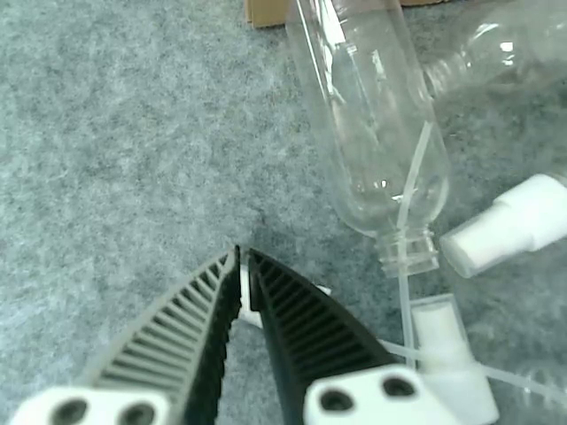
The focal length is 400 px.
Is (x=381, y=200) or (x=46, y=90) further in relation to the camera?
(x=46, y=90)

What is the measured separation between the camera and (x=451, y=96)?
15.5cm

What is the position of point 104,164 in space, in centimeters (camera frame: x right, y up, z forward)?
(-7.3, 2.2, 16.5)

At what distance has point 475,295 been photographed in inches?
5.51

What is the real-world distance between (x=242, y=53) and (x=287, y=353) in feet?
0.433

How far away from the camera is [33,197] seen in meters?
0.164

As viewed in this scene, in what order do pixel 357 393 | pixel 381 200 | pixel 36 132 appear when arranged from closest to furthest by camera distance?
pixel 357 393
pixel 381 200
pixel 36 132

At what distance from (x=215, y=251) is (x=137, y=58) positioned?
3.66 inches

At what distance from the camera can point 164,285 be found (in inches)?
6.00

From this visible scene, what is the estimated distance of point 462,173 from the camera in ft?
0.488

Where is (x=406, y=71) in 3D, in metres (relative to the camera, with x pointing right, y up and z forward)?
(0.043, 0.051, 0.139)

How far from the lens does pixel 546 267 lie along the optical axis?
0.141m

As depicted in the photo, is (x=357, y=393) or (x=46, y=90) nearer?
(x=357, y=393)

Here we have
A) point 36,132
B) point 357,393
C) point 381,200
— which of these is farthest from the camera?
point 36,132

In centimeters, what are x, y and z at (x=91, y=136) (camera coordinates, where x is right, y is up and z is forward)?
(-8.0, 3.4, 16.8)

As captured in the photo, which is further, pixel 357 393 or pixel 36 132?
pixel 36 132

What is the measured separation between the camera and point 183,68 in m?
0.173

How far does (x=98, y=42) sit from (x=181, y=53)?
0.038m

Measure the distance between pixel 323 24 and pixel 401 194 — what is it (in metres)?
0.063

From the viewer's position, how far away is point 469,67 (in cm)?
15.6

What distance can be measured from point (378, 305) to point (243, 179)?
0.072m

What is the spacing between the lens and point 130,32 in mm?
178

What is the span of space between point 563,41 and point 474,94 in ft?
0.142
